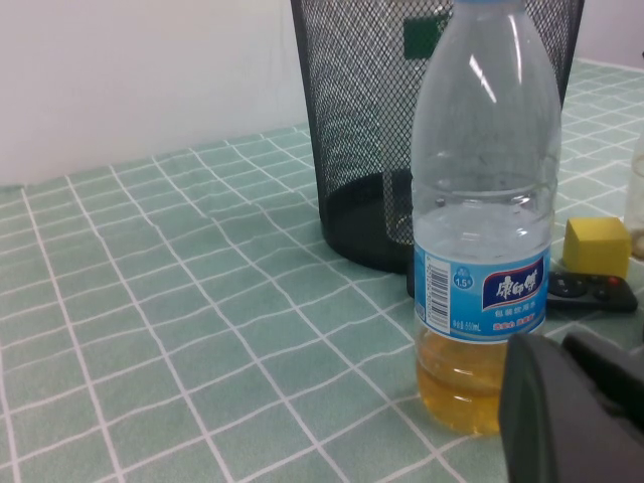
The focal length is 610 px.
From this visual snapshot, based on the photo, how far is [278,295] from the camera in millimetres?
448

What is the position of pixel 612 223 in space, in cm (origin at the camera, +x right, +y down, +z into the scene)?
(20.5, -1.8, 42.7)

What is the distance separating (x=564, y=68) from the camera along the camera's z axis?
41.7 cm

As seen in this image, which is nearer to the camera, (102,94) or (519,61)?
(519,61)

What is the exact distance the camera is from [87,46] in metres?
0.659

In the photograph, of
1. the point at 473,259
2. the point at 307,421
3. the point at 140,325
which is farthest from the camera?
the point at 140,325

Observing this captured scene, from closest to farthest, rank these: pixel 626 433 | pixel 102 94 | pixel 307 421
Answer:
pixel 626 433 → pixel 307 421 → pixel 102 94

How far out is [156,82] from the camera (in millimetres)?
709

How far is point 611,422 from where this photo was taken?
79 millimetres

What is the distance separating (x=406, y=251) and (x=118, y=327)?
0.215 meters

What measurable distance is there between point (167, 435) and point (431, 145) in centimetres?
21.2

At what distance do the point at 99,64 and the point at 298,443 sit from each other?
51.8 cm

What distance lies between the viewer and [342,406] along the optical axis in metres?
0.344

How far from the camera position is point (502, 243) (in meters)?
0.265

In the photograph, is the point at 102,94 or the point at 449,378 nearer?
the point at 449,378

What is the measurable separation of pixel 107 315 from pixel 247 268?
110mm

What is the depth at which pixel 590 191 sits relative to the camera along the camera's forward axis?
55.6 centimetres

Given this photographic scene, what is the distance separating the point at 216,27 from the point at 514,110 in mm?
550

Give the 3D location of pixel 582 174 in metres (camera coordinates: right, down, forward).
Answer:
(0.254, -0.073, 0.590)

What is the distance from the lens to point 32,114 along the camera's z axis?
662mm

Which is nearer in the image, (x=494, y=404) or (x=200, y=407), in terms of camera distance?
(x=494, y=404)

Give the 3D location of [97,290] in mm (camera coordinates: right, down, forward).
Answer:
(-173, 31, 477)

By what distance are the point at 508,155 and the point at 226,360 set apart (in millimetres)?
222
